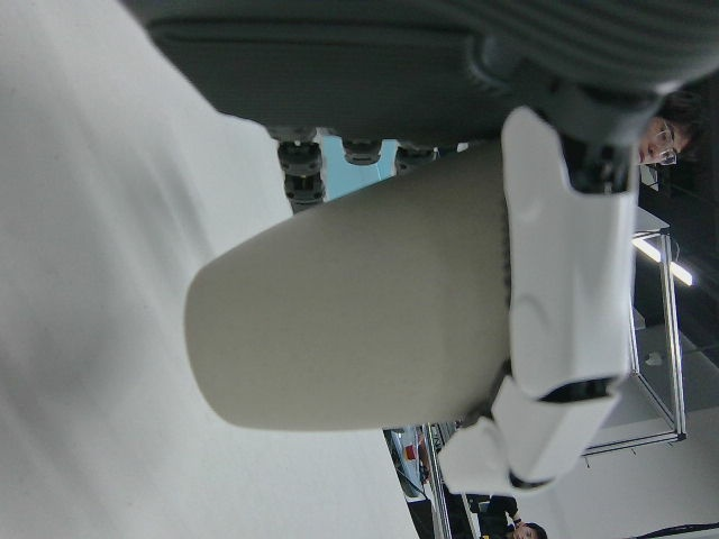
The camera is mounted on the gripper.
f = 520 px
How far is the point at (115, 256) from me, looking through this camera?
Options: 219 mm | 345 mm | 854 mm | 542 mm
219 mm
Please give distance of the point at (32, 399) from the point at (238, 53).
Options: 228 mm | 141 mm
141 mm
From where the camera stands, is the point at (282, 511) or the point at (360, 115) closer?
Options: the point at (360, 115) | the point at (282, 511)
the point at (360, 115)
distance camera the point at (238, 53)
Options: 45 mm | 76 mm | 27 mm
76 mm
